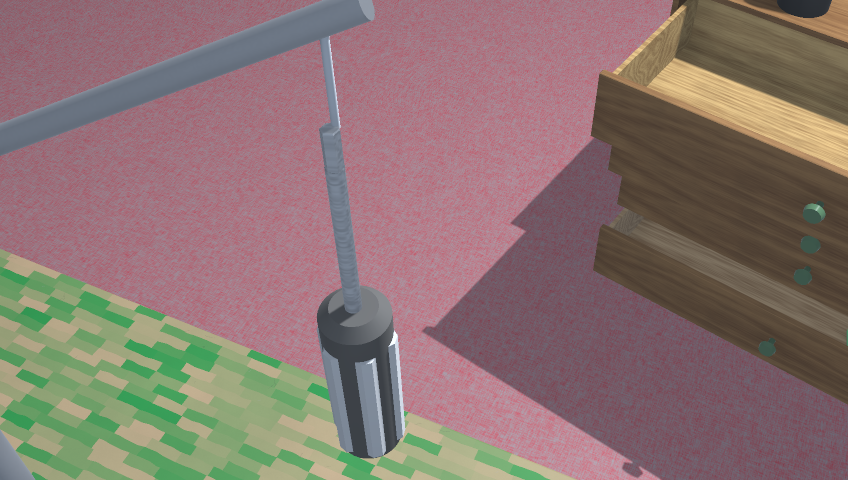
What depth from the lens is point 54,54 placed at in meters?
2.495

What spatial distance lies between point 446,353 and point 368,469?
3.749 feet

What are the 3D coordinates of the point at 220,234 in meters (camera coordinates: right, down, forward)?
(-0.448, -0.012, 2.026)

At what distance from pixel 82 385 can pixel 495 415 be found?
108.3 centimetres

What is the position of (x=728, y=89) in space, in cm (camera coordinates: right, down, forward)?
(48.4, -23.9, 146.3)

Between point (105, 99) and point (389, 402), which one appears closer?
point (105, 99)

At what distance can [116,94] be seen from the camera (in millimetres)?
174

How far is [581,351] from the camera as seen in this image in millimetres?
1789

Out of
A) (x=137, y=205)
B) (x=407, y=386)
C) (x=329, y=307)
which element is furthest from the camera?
(x=137, y=205)

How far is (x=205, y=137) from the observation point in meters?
2.247

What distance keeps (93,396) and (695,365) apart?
1.313 meters

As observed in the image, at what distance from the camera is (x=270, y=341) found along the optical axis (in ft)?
5.990

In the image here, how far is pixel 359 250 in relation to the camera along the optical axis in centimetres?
198.3

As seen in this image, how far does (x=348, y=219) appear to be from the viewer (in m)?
0.193

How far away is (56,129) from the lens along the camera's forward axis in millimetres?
181

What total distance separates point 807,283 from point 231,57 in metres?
1.451

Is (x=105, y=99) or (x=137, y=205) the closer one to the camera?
(x=105, y=99)
